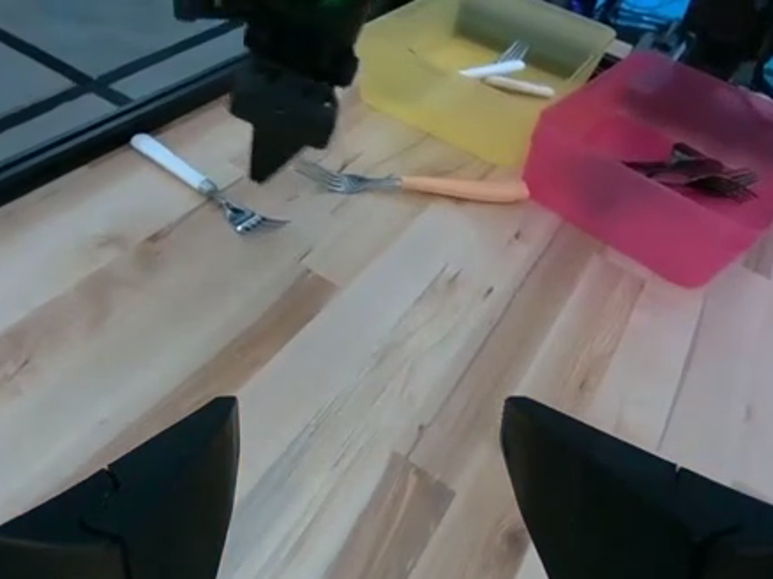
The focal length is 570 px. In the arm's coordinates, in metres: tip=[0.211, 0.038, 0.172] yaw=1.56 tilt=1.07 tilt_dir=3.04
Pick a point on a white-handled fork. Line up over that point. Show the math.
White-handled fork: pixel (187, 173)
Going straight down, the gripper lands: below the picture
Offset right in the picture: about -0.085 m
Offset up in the picture: about 0.323 m
Picture right, in the arm's axes = (cos(yaw), sin(yaw)) = (cos(1.56), sin(1.56)) = (0.011, 1.000)
Picture up, in the arm's axes = (-sin(yaw), cos(yaw)) = (-1.000, 0.011)
Move = offset right * picture right + offset up * picture up = -0.085 * (0.011, 1.000) + 0.323 * (-1.000, 0.011) = (-0.324, -0.081) m
Goal = tip + move = (0.211, 0.038) + (-0.324, -0.081) = (-0.113, -0.043) m
Distance to move = sqrt((-0.324)^2 + (-0.081)^2) = 0.334 m
Lined up before the move (within 0.02 m)? 0.334 >= 0.02, so no
